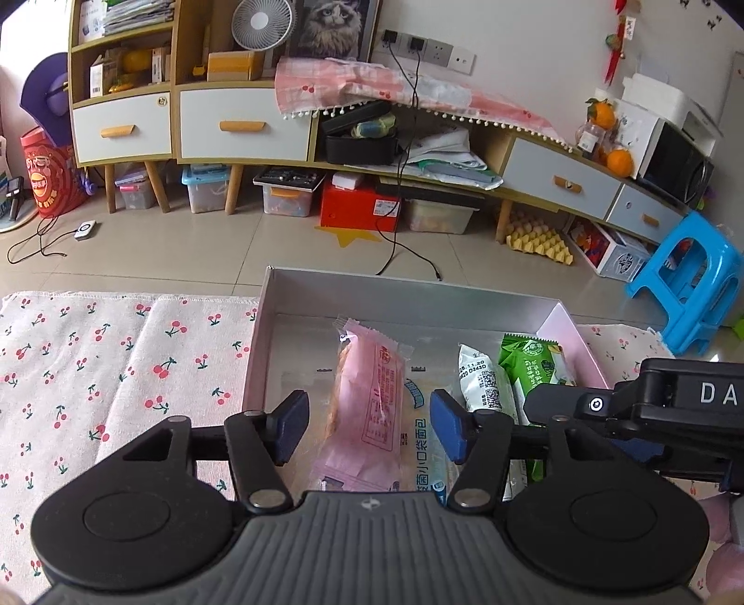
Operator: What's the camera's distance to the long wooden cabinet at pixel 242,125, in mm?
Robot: Its depth is about 734 millimeters.
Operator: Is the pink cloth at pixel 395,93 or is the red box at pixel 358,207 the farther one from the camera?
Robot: It would be the red box.
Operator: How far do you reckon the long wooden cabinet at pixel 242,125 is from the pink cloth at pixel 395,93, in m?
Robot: Around 0.391 meters.
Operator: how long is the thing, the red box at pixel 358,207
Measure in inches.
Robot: Looks like 8.8 inches.
